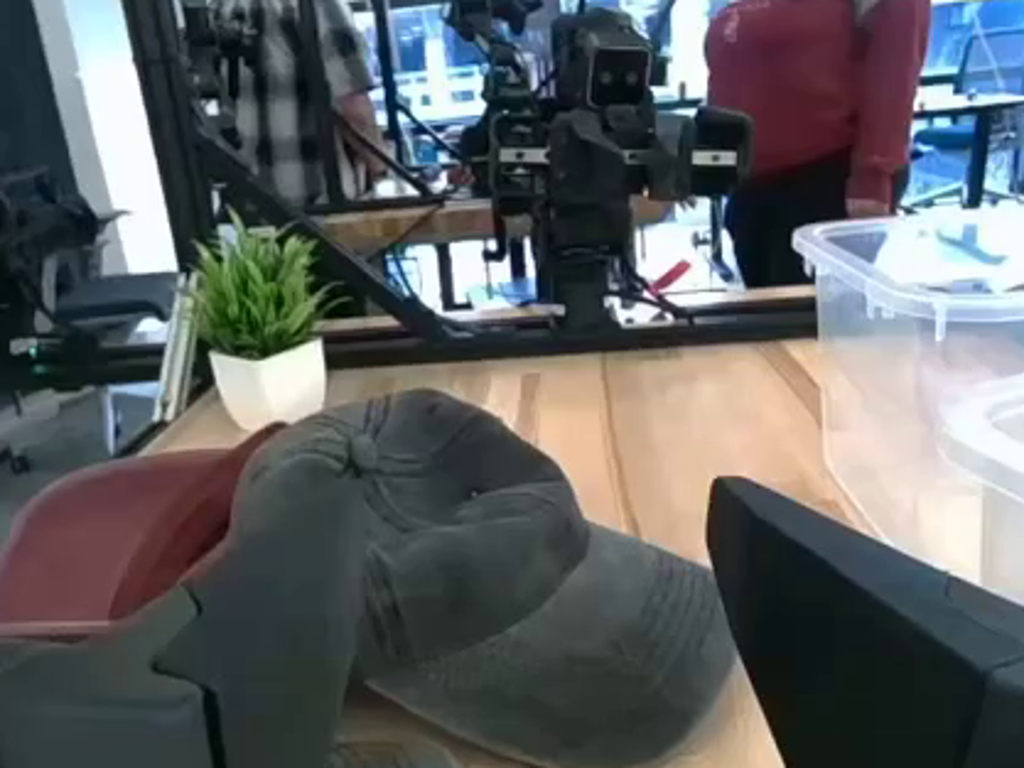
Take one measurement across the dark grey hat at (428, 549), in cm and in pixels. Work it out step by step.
Physical size ≈ 21.9 cm
Opposite edges: (275, 438), (687, 736)
Size in the image = √((687 − 275)² + (736 − 438)²) = 508 px
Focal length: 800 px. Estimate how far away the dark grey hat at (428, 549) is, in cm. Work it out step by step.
Depth = focal length × physical size / size in the image = 800 × 21.9 / 508 = 34.5 cm
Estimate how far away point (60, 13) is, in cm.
327.0
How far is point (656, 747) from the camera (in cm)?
30.3
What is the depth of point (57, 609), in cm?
41.6
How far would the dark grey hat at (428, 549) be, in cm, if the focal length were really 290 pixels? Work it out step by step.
Depth = focal length × physical size / size in the image = 290 × 21.9 / 508 = 12.5 cm
